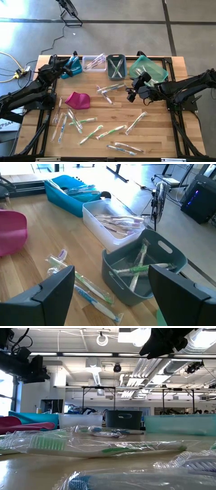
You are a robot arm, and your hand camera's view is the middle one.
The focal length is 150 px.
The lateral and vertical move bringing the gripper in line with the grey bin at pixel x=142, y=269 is 9.9 centimeters right and 13.9 centimeters down.
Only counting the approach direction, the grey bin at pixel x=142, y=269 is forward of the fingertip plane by 23.7 centimeters.
